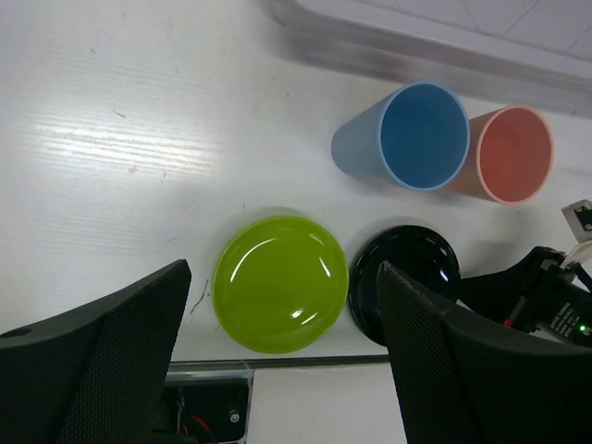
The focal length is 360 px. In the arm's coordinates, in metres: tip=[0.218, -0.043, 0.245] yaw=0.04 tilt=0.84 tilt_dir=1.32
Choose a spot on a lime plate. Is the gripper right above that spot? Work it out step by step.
Lime plate: pixel (280, 282)
Going straight down, the gripper lands at: (221, 220)
Offset right in the image ≈ 0.061 m
Offset up in the image ≈ -0.068 m
Image right, in the arm's axes = (cos(yaw), sin(yaw)) = (cos(0.04), sin(0.04)) = (0.999, 0.040)
Image up, in the arm's axes = (-sin(yaw), cos(yaw)) = (-0.040, 0.999)
Move = offset right × image right + offset up × image up = 0.061 × (0.999, 0.040) + (-0.068) × (-0.040, 0.999) = (0.064, -0.065) m
Target = tip + move = (0.218, -0.043) + (0.064, -0.065) = (0.282, -0.108) m
Length of the move = √(0.064² + (-0.065)²) = 0.091 m
Lined up (within 0.02 m)? 0.091 ≥ 0.02, so no
